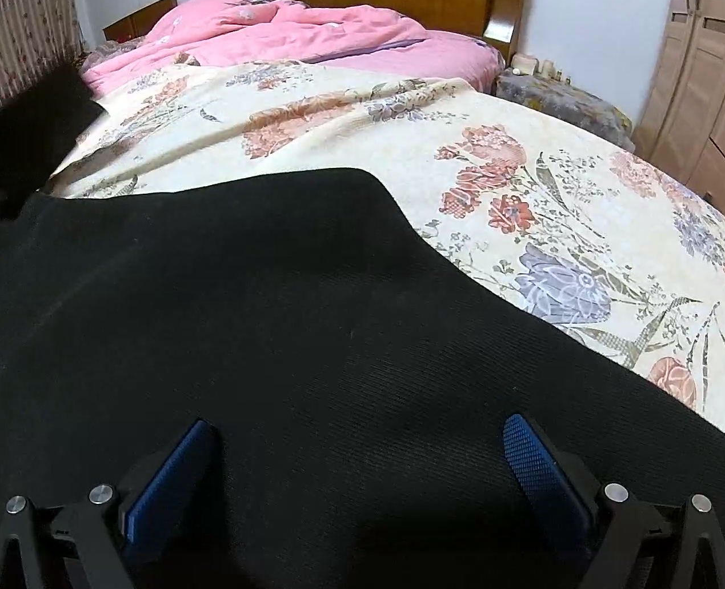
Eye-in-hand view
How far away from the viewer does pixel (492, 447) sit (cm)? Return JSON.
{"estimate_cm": 9.4}
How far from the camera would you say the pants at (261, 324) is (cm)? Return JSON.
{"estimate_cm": 12.1}
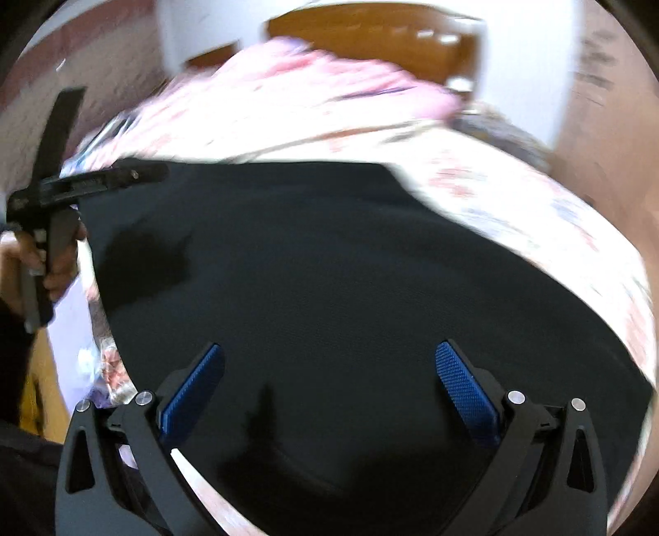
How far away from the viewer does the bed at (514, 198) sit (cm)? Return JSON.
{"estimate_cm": 25.1}
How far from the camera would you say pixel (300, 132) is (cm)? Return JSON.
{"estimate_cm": 36.8}
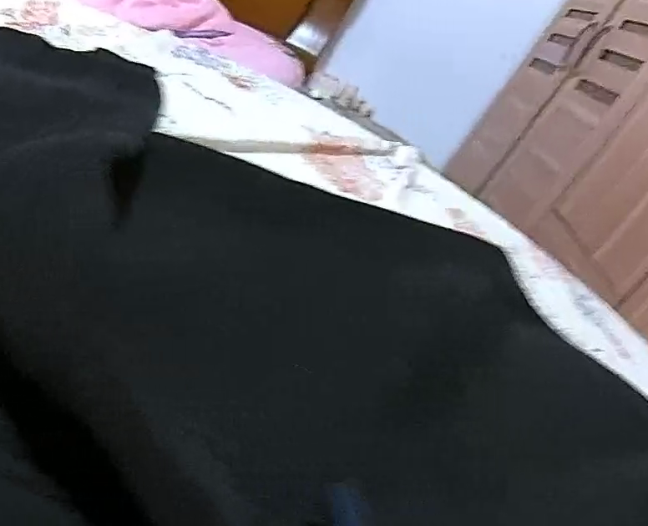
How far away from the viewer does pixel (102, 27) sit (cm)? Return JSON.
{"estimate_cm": 43.6}
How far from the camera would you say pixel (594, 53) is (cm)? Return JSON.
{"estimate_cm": 124.3}
